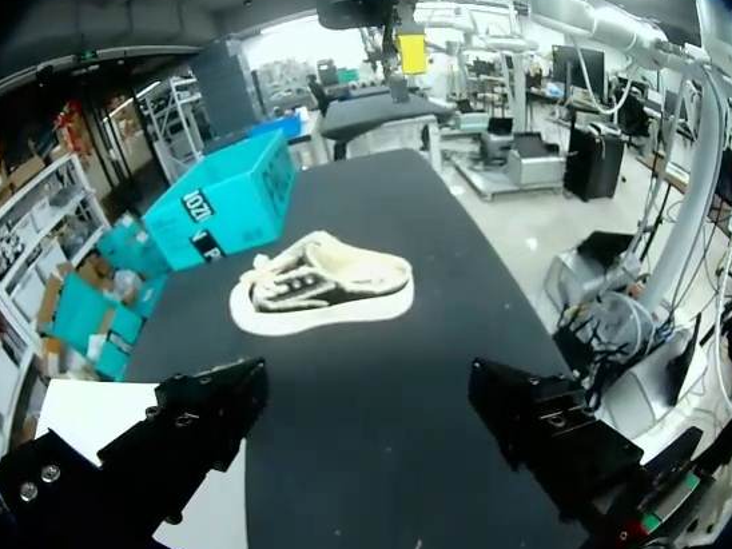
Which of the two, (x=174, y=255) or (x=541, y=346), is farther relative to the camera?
(x=174, y=255)

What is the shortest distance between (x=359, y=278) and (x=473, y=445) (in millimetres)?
253

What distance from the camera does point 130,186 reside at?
101.54 inches

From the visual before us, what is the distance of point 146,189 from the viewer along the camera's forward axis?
9.331 ft

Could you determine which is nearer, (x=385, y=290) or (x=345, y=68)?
(x=385, y=290)

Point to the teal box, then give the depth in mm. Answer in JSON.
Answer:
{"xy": [226, 198], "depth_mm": 472}

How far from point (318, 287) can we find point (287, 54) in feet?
18.219

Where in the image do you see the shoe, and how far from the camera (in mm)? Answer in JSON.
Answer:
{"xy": [322, 286], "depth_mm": 318}

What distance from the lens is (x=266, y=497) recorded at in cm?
21.1

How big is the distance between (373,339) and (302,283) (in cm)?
11.0

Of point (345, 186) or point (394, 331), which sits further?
point (345, 186)

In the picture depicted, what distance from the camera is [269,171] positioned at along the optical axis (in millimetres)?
554

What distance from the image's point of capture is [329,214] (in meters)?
0.598

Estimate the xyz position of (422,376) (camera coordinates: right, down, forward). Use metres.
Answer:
(0.062, 0.112, 0.294)

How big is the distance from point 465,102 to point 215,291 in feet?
11.111

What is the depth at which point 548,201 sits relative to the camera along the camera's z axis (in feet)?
5.662

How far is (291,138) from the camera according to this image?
141.5cm

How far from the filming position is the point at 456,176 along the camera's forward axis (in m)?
2.188

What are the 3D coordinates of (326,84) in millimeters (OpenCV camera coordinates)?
(-732, -3477, 4318)
